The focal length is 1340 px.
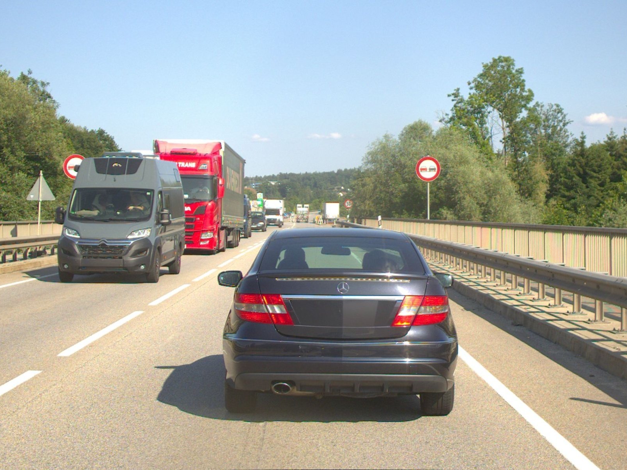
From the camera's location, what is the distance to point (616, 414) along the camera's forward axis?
33.5 feet

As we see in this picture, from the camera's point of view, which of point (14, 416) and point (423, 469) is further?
point (14, 416)

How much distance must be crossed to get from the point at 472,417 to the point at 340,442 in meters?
1.51

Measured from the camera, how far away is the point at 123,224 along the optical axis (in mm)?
28075

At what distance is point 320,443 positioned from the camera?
29.1 ft

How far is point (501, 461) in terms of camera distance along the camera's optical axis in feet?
27.1

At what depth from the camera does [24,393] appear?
1104cm

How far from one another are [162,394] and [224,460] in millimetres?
2929

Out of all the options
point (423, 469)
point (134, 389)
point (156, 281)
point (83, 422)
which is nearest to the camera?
point (423, 469)

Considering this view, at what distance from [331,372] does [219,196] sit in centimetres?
3865

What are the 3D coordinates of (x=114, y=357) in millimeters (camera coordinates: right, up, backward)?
(-2043, -1252, -13797)

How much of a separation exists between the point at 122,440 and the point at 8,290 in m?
16.5

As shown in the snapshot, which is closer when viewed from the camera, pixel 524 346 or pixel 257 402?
pixel 257 402

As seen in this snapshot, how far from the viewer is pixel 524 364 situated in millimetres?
13404

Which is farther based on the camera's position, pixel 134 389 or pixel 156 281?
pixel 156 281

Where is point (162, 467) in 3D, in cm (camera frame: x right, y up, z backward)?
(-90, -138, -802)

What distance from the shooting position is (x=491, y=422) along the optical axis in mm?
9723

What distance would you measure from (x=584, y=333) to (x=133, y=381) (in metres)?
5.54

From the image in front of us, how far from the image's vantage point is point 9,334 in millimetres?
16231

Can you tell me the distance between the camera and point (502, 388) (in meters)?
11.6

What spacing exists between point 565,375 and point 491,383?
101 cm

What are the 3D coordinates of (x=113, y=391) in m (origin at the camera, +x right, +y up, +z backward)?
(-1.68, -1.30, -11.28)

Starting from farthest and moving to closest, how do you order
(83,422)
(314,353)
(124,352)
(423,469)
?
(124,352), (83,422), (314,353), (423,469)
